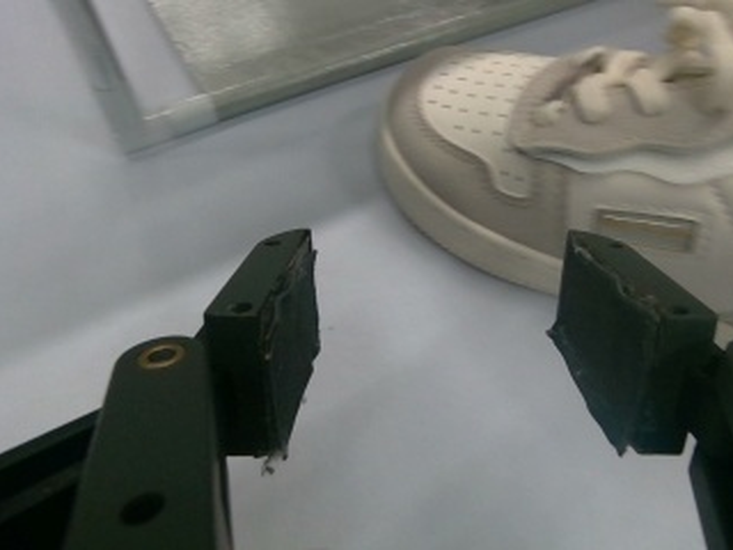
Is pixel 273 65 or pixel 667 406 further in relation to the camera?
pixel 273 65

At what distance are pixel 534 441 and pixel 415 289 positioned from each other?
58 millimetres

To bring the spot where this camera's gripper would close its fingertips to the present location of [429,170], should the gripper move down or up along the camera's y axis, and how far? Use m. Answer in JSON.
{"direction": "up", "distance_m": 0.035}

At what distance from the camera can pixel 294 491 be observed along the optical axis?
0.432ft

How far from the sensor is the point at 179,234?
0.171 m

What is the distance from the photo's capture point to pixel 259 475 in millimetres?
134

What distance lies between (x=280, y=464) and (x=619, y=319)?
95mm

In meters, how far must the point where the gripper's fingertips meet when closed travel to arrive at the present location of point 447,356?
0.046

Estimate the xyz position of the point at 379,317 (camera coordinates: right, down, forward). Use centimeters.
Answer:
(0.4, 1.3, 15.7)

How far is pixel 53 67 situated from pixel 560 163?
200 millimetres

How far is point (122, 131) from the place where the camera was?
0.596 feet

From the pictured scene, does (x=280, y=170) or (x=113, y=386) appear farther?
(x=280, y=170)

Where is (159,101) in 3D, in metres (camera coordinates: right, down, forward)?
(-0.080, -0.067, 0.200)

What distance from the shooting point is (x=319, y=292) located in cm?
16.1

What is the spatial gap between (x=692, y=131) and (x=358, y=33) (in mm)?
153

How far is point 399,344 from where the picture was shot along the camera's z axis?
0.152 meters

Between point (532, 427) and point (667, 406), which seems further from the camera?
point (532, 427)

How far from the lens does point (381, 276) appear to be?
6.44 inches

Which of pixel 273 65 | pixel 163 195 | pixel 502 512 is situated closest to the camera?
pixel 502 512

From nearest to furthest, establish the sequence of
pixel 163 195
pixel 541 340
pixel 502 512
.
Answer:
pixel 502 512 → pixel 541 340 → pixel 163 195

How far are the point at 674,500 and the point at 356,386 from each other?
0.309ft

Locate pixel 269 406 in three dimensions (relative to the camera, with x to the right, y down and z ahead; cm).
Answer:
(-1.5, 2.1, 8.0)

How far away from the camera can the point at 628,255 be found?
0.088 metres

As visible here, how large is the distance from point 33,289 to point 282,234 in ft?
0.335

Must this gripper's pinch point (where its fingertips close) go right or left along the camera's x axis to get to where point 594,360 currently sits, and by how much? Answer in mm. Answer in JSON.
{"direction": "right", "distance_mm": 23}

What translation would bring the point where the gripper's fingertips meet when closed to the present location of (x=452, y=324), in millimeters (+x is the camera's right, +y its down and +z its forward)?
(8, 14, 45)

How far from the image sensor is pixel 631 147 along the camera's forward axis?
0.125 metres
